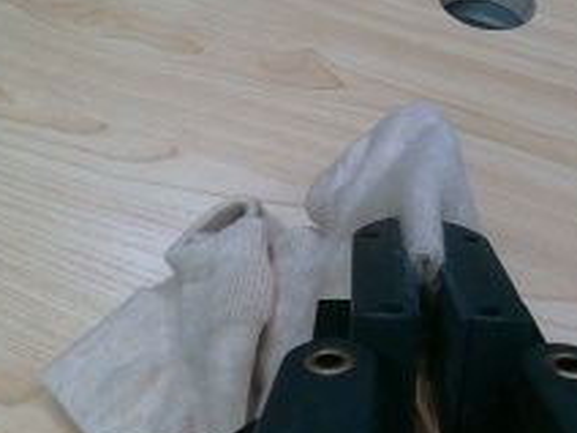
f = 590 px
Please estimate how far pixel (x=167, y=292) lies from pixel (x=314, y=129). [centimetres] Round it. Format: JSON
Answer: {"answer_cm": 10}
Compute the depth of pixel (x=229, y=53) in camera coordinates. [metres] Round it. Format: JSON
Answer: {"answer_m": 0.28}
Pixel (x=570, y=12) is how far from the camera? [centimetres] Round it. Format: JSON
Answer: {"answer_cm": 29}
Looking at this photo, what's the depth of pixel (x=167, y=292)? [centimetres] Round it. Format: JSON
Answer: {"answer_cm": 19}
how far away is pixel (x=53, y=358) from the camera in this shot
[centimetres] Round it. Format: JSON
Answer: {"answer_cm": 20}
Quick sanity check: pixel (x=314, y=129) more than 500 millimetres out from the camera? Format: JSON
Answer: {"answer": false}
